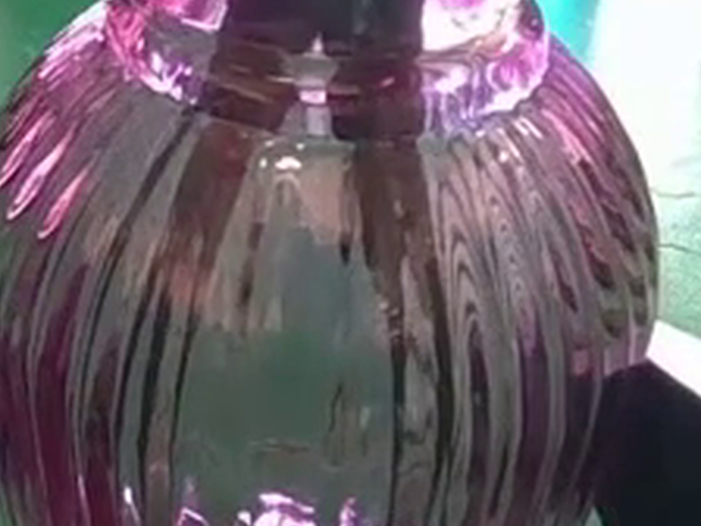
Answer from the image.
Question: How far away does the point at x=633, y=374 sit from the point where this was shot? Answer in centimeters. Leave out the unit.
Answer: 9.6

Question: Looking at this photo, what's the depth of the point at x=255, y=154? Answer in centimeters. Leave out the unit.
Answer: 7.4

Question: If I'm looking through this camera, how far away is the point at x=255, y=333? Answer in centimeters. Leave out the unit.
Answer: 7.4

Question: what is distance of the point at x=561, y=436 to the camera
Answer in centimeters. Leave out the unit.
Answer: 8.7

